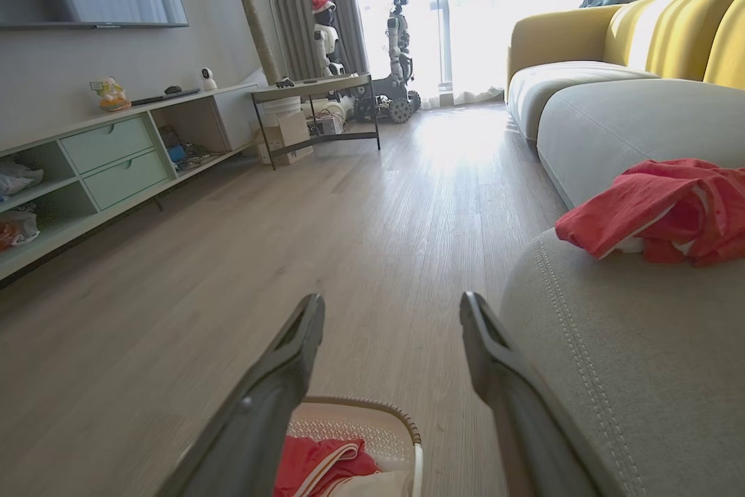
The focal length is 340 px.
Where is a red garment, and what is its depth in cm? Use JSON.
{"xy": [676, 202], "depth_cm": 28.2}
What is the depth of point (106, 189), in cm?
141.8
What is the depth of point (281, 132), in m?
2.275
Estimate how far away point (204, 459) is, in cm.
6.2
